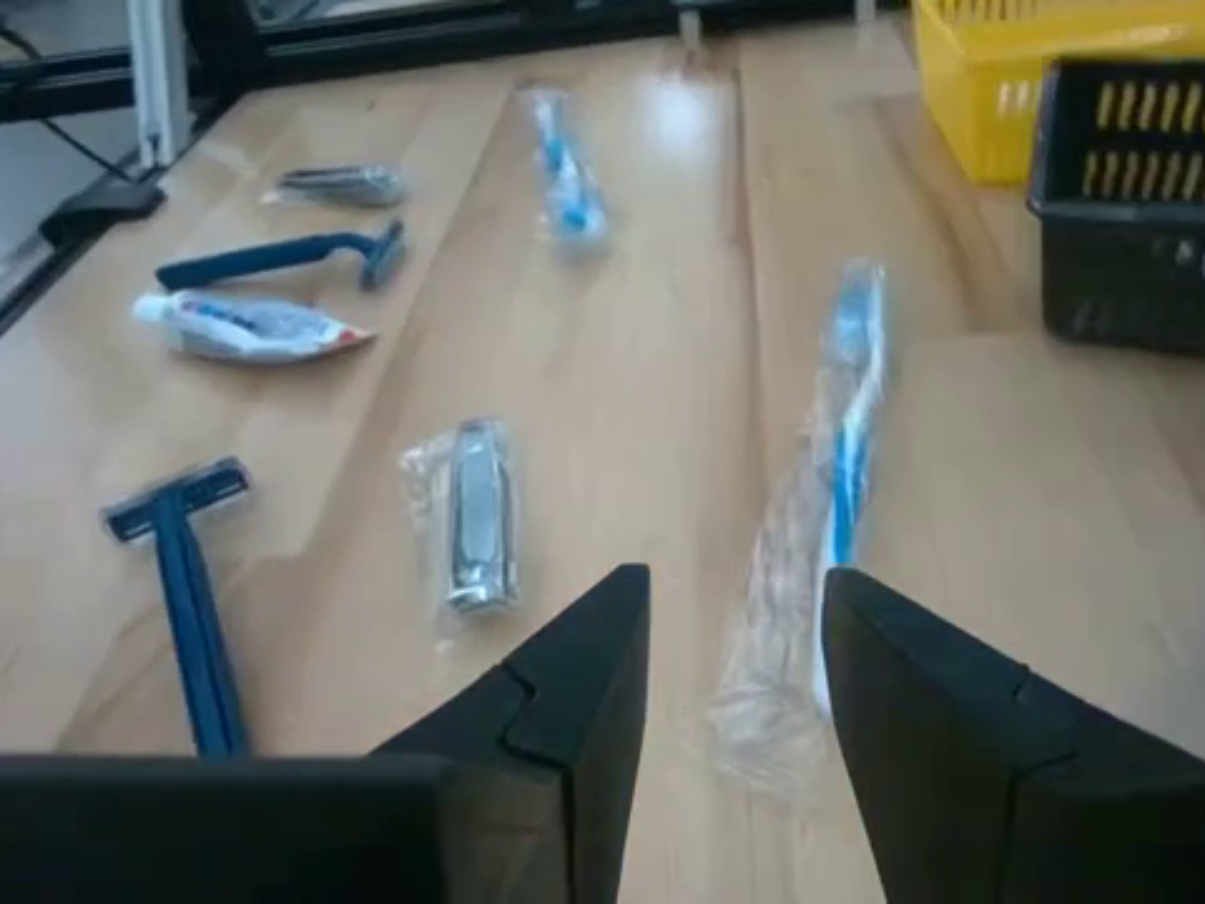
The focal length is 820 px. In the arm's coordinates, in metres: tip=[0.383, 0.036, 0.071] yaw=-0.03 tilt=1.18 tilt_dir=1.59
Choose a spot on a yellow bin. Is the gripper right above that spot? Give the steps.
Yellow bin: pixel (985, 96)
Going straight down, the gripper lands at: (779, 845)
Offset right in the image ≈ 0.105 m
Offset up in the image ≈ 0.253 m
Image right, in the arm's axes = (cos(yaw), sin(yaw)) = (cos(-0.03), sin(-0.03)) = (1.000, -0.030)
Image up, in the arm's axes = (-sin(yaw), cos(yaw)) = (0.030, 1.000)
Move = offset right * image right + offset up * image up = 0.105 * (1.000, -0.030) + 0.253 * (0.030, 1.000) = (0.113, 0.250) m
Goal = tip + move = (0.383, 0.036) + (0.113, 0.250) = (0.496, 0.286) m
Length of the move = sqrt(0.113^2 + 0.250^2) = 0.274 m
Lined up (within 0.02 m)? 0.274 >= 0.02, so no
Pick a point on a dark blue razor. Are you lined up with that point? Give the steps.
Dark blue razor: pixel (382, 249)
Going straight down, the gripper lands at: (779, 845)
Offset right in the image ≈ -0.144 m
Offset up in the image ≈ 0.247 m
Image right, in the arm's axes = (cos(yaw), sin(yaw)) = (cos(-0.03), sin(-0.03)) = (1.000, -0.030)
Image up, in the arm's axes = (-sin(yaw), cos(yaw)) = (0.030, 1.000)
Move = offset right * image right + offset up * image up = -0.144 * (1.000, -0.030) + 0.247 * (0.030, 1.000) = (-0.137, 0.251) m
Goal = tip + move = (0.383, 0.036) + (-0.137, 0.251) = (0.246, 0.287) m
Length of the move = sqrt((-0.137)^2 + 0.251^2) = 0.286 m
Lined up (within 0.02 m)? 0.286 >= 0.02, so no
